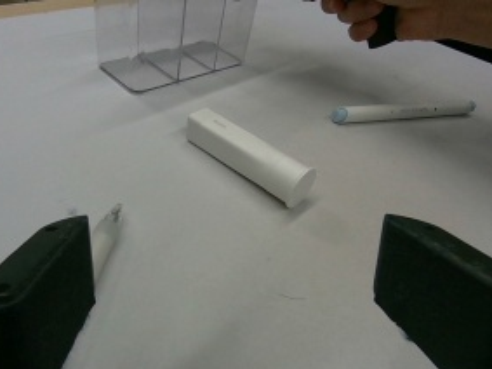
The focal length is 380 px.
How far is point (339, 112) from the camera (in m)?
0.30
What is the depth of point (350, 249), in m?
0.21
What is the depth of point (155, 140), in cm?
26.0
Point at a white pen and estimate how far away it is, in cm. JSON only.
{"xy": [383, 112], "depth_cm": 31.0}
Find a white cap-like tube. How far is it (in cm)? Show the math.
Location: (237, 148)
Endpoints: (188, 123), (308, 192)
Size in pixels = √((308 - 188)² + (192 - 123)²) = 138 px
True size ≈ 9.1 cm
Depth = focal length × true size / size in pixels = 380 × 9.1 / 138 = 25.1 cm
